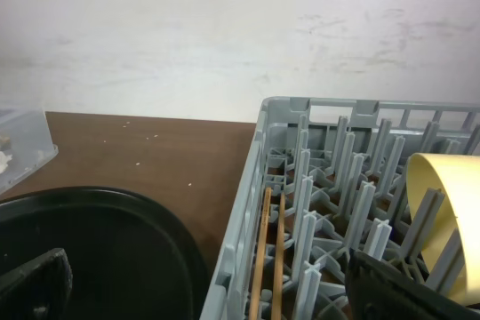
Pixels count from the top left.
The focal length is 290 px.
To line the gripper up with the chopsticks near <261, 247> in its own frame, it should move 5.7 cm to the right and 13.7 cm down.
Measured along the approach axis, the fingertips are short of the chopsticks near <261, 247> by 16.3 cm.
